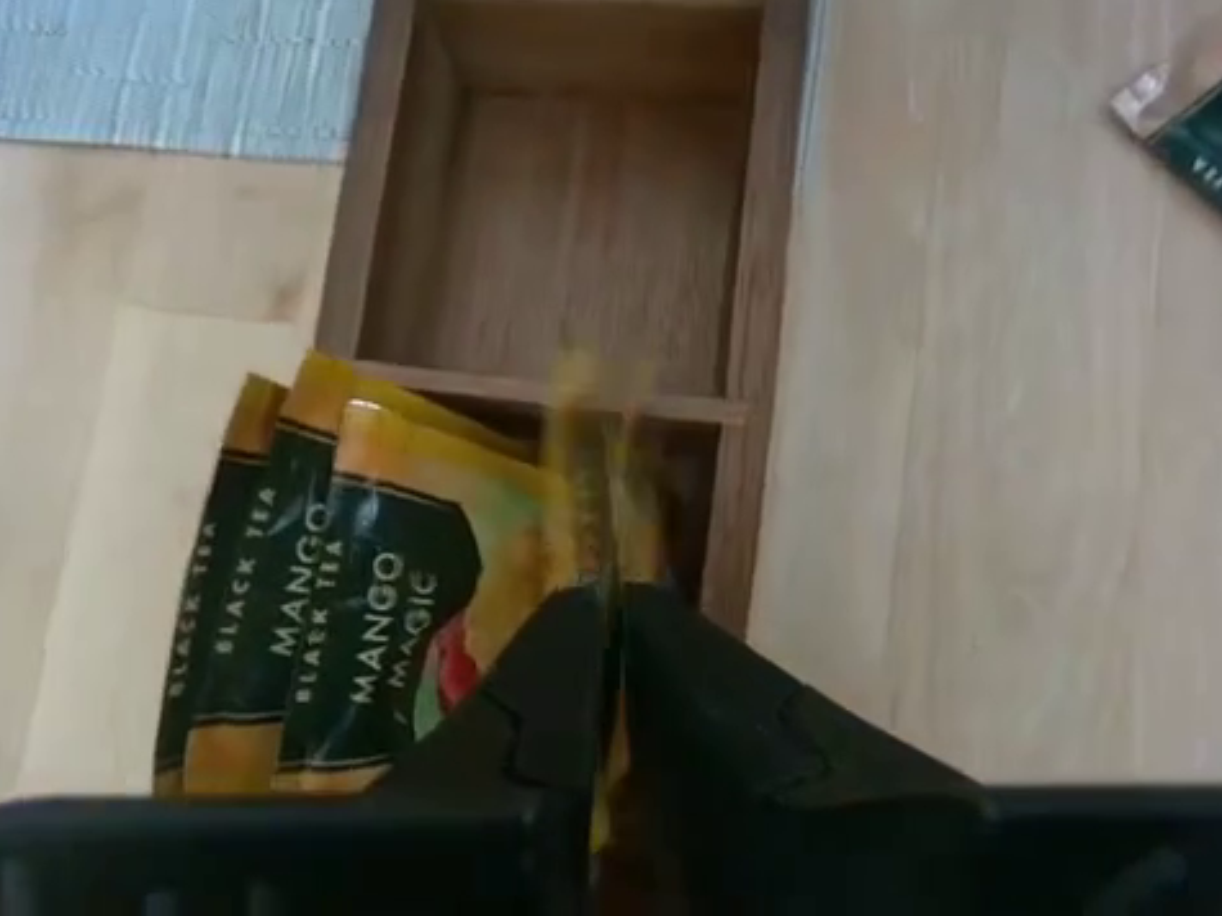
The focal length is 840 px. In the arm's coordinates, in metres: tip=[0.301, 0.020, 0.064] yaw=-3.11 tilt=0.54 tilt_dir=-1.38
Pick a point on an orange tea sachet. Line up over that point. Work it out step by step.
Orange tea sachet: pixel (585, 467)
Spot straight below the gripper: (604, 608)
Error right in the picture ≈ -0.002 m
Error up in the picture ≈ 0.022 m
Picture right, in the arm's axes = (cos(yaw), sin(yaw)) = (cos(-3.11), sin(-3.11)) = (-1.000, -0.032)
Picture up, in the arm's axes = (-sin(yaw), cos(yaw)) = (0.032, -1.000)
Move = error right * picture right + error up * picture up = -0.002 * (-1.000, -0.032) + 0.022 * (0.032, -1.000) = (0.003, -0.022) m
New position = tip + move = (0.301, 0.020) + (0.003, -0.022) = (0.304, -0.002) m
Length of the move = sqrt(0.003^2 + (-0.022)^2) = 0.022 m
Lined up to begin with (within 0.02 m)? 0.022 >= 0.02, so no
